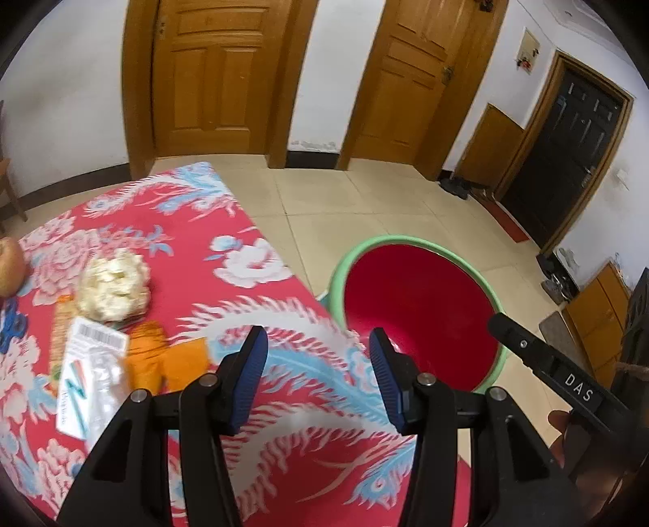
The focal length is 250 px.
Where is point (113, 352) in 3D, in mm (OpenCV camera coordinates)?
(-128, 52, 107)

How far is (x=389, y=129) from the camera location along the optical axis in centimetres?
169.0

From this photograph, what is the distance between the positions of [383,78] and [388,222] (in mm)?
1061

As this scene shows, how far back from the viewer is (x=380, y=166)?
71.69 inches

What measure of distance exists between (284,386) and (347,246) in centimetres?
99.3

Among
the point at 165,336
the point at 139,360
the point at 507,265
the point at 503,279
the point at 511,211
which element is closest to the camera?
the point at 139,360

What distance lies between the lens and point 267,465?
12.3 cm

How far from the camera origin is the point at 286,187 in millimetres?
1342

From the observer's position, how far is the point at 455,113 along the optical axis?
57.78 inches

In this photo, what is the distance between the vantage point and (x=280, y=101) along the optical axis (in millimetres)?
1130

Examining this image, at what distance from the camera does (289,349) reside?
18.4 cm

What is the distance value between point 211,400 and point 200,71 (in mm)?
1662

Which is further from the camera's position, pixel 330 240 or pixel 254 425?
pixel 330 240

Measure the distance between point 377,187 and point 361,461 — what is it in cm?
162.7

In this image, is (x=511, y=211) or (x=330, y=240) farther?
(x=511, y=211)

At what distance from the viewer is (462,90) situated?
52.06 inches

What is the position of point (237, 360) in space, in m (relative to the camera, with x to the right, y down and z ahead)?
(-0.033, 0.036, 0.088)

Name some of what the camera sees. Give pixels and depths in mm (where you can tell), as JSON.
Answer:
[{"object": "barcode label", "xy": [101, 334]}, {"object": "crumpled cream wad", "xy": [112, 285], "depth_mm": 138}, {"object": "orange wrapper", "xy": [151, 358], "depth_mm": 133}, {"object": "table", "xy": [251, 308], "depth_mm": 201}]
